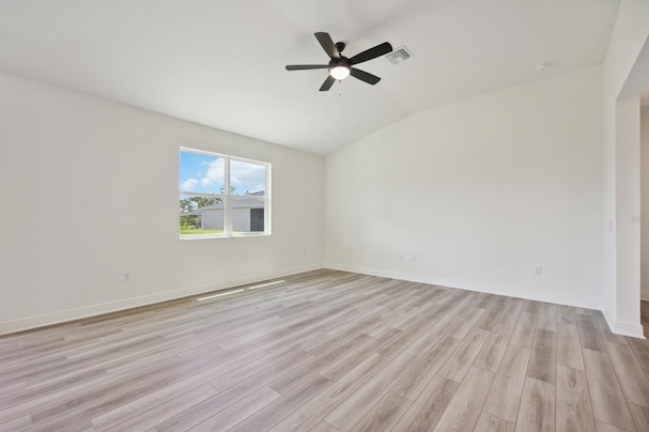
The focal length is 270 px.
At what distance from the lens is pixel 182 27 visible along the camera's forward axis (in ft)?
8.97

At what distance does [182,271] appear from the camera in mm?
4335

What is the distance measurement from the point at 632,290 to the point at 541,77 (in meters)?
3.12

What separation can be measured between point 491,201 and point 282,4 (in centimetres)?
418

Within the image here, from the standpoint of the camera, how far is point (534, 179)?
13.9 ft

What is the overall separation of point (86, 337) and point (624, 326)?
18.9ft

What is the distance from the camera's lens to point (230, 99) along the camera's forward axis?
400 cm

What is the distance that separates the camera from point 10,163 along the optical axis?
2988 millimetres

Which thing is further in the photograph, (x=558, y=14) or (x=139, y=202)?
(x=139, y=202)

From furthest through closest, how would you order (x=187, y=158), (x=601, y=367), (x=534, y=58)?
(x=187, y=158) → (x=534, y=58) → (x=601, y=367)

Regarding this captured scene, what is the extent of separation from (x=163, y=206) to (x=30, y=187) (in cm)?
139

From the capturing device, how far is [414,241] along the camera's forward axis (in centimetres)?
542

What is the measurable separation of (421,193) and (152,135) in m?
4.73

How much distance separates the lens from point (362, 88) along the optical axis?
4.27 metres

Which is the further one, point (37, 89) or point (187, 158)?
point (187, 158)

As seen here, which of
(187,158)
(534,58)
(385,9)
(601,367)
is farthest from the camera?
(187,158)

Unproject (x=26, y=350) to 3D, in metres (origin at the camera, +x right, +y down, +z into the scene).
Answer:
(-2.86, 1.29, 2.58)

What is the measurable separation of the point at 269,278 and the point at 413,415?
168 inches

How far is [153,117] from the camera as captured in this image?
4032 mm

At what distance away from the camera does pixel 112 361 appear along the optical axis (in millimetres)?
2377

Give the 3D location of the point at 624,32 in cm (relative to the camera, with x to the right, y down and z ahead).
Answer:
(280, -171, 254)

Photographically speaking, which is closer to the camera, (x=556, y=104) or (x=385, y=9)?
(x=385, y=9)

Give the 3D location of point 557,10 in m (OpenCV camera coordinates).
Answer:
(2.40, -2.11, 2.80)
